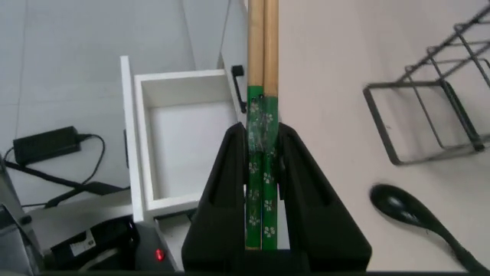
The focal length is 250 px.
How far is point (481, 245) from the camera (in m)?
0.311
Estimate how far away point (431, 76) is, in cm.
40.2
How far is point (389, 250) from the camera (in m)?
0.281
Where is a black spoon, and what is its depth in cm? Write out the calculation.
Position in the image: (405, 207)
Edge pixels: (372, 187), (472, 255)
Size in the image = sqrt((472 - 372)^2 + (255 - 187)^2) = 121 px
True size: about 13.8 cm
Depth = focal length * true size / size in the image = 250 * 13.8 / 121 = 28.5 cm
